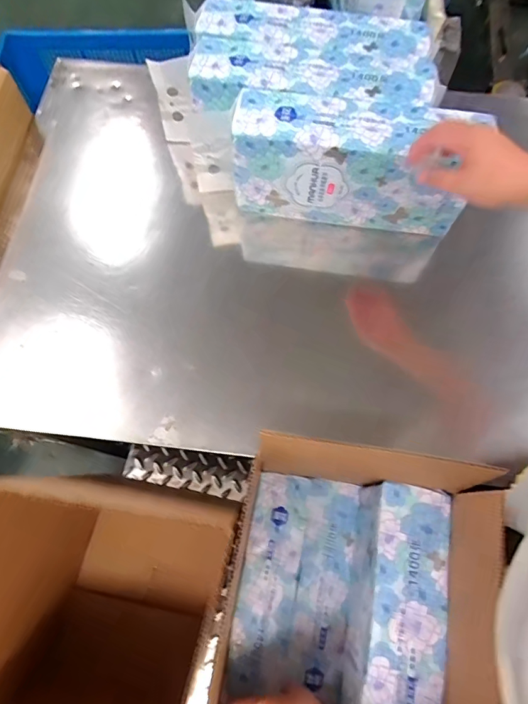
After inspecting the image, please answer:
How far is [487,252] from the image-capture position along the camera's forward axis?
637mm

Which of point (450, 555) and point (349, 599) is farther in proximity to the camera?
point (349, 599)

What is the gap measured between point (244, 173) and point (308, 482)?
0.498m

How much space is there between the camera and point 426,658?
1.625ft

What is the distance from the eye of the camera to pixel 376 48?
2.040 ft

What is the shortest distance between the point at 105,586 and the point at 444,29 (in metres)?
1.170

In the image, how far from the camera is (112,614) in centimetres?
74.6

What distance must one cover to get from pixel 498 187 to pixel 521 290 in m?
0.317

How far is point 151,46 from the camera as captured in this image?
1254 mm

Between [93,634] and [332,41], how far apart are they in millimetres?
1001

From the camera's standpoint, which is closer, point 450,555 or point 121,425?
point 450,555

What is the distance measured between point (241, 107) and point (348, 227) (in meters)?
0.250

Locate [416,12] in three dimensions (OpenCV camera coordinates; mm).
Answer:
(226, -503, 630)

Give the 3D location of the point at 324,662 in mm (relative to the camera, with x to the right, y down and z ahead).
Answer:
(87, 451, 617)

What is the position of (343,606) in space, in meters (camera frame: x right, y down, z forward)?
(0.120, 0.384, 0.641)

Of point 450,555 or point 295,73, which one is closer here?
point 450,555

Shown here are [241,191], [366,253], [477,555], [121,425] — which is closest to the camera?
[477,555]

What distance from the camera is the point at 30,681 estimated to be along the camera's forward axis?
60.6cm

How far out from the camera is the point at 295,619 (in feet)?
2.094

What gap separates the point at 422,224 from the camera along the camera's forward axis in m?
0.674

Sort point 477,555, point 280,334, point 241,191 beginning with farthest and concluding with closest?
point 280,334 > point 241,191 > point 477,555

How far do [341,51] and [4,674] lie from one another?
1.006 metres

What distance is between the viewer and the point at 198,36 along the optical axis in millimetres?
626
